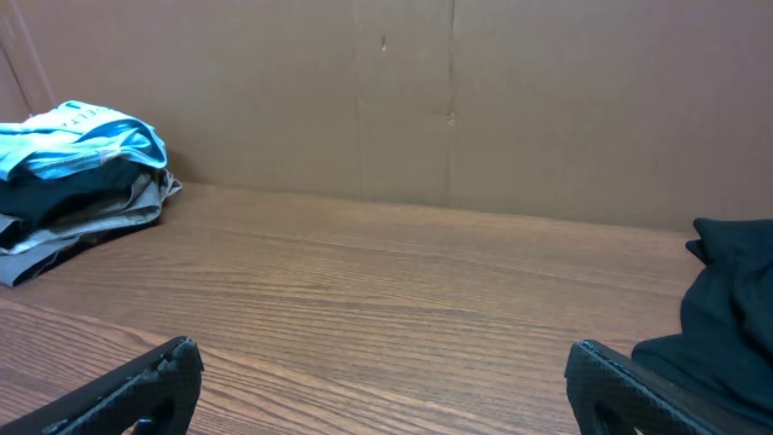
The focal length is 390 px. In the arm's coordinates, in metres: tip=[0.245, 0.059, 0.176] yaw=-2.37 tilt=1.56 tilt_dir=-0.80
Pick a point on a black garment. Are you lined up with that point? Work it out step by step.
Black garment: pixel (715, 360)
Where the gripper would land if lowered straight down: below the image
Gap right in the image ≈ 0.270 m
Gap up in the image ≈ 0.170 m
Image right, in the arm's axes = (cos(yaw), sin(yaw)) = (cos(-2.37), sin(-2.37)) = (-0.717, -0.697)
Image up, in the arm's axes = (-sin(yaw), cos(yaw)) = (0.697, -0.717)
Move = gap right * image right + gap up * image up = 0.270 * (-0.717, -0.697) + 0.170 * (0.697, -0.717) = (-0.075, -0.310) m
Goal = tip + move = (0.245, 0.059) + (-0.075, -0.310) = (0.170, -0.251) m
Distance to move = sqrt((-0.075)^2 + (-0.310)^2) = 0.319 m
Lined up (within 0.02 m)? 0.319 >= 0.02, so no
